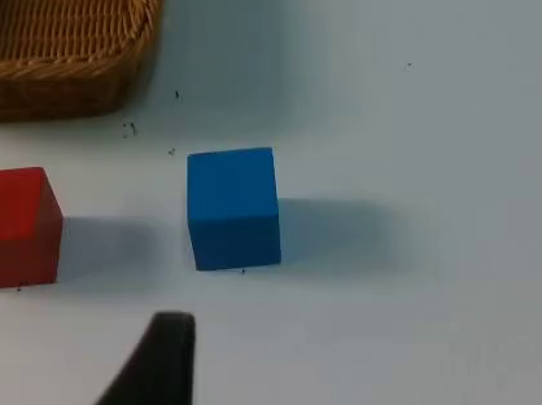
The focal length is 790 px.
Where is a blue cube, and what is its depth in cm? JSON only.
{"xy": [231, 184], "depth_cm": 44.1}
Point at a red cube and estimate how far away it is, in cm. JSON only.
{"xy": [3, 232], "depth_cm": 43.3}
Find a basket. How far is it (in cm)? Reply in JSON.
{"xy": [17, 12], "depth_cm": 63.3}
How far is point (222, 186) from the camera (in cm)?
44.0
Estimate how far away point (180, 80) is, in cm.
57.2
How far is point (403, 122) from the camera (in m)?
0.529
